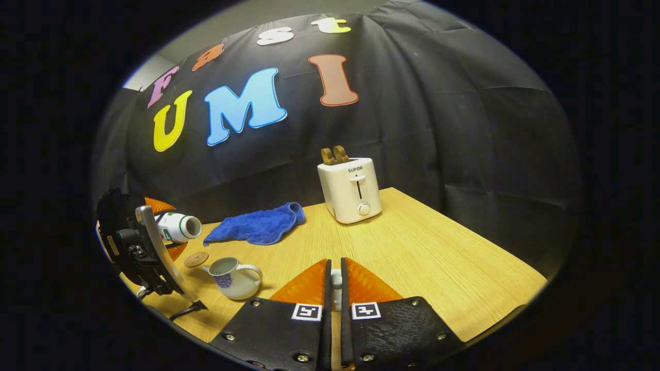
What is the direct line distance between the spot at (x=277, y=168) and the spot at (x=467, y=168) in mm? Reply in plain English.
A straight line from the spot at (x=277, y=168) to the spot at (x=467, y=168) would be 666 mm long.
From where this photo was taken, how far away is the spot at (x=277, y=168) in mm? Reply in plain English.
Relative to the camera, the spot at (x=277, y=168) sits at a depth of 603 mm.
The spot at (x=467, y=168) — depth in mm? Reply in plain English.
Relative to the camera, the spot at (x=467, y=168) sits at a depth of 374 mm.
